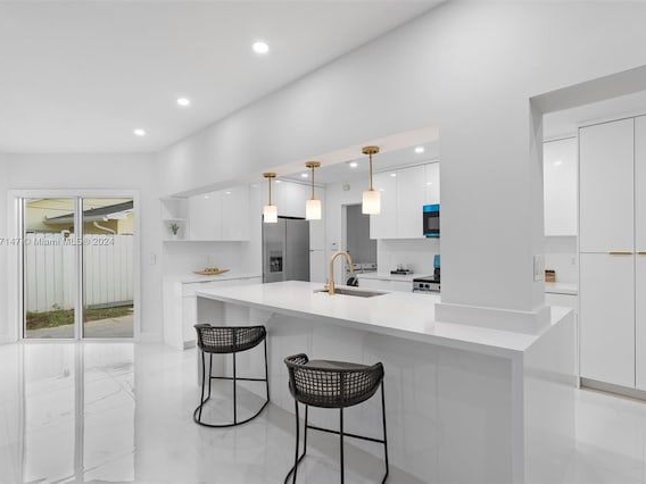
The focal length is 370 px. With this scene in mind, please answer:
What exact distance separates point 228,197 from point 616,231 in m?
4.74

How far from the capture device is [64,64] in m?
2.78

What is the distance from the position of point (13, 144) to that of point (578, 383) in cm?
711

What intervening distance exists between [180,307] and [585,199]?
4719 mm

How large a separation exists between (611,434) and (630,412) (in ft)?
1.74

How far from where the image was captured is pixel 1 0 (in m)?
2.09

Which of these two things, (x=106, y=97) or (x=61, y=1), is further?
(x=106, y=97)

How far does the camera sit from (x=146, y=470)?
2.24 m

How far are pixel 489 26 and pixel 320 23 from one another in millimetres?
989

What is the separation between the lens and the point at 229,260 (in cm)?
606

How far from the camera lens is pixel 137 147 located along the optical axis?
5.04 meters

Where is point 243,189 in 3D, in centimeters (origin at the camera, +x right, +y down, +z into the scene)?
(-123, -83, 578)

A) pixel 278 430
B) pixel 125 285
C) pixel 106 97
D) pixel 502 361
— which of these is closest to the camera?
pixel 502 361

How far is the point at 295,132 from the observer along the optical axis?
3.00 meters

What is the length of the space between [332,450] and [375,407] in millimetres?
427

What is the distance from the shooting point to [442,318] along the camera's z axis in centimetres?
207

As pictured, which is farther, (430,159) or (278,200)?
(278,200)

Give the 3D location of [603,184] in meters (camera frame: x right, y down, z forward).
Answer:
(2.55, -0.52, 3.28)

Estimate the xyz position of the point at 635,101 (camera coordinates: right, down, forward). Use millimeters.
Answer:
(2507, -1127, 2887)

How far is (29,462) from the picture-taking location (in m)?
2.37

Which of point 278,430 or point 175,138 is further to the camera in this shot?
point 175,138

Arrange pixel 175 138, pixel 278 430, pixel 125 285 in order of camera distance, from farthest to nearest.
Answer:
pixel 125 285
pixel 175 138
pixel 278 430

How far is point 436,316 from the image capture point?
82.8 inches
